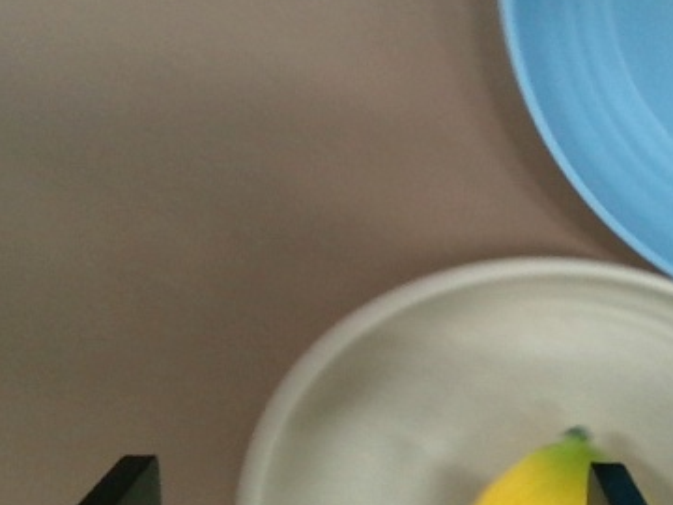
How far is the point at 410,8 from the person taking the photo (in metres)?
0.216

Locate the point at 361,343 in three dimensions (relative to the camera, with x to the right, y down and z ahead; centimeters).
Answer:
(0.8, 2.7, 22.1)

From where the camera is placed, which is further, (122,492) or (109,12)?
(109,12)

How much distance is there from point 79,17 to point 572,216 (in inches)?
6.90

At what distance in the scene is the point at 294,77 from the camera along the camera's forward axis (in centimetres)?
23.2

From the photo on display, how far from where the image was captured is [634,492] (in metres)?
0.131

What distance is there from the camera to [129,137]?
0.253 meters

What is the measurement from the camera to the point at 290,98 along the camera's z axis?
0.765 feet

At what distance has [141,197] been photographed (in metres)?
0.257

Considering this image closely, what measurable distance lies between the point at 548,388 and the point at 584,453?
23mm

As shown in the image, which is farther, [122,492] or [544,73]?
[544,73]

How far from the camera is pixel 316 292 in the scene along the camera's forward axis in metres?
0.243

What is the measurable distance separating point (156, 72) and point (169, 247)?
0.194ft

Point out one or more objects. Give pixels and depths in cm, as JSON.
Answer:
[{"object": "beige plate", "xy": [359, 404], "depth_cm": 23.4}]

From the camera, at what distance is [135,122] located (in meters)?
0.252

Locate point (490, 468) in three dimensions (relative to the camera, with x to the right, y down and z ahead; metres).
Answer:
(0.050, 0.070, 0.233)

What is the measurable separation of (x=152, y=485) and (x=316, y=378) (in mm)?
78

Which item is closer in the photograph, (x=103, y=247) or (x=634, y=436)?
(x=634, y=436)
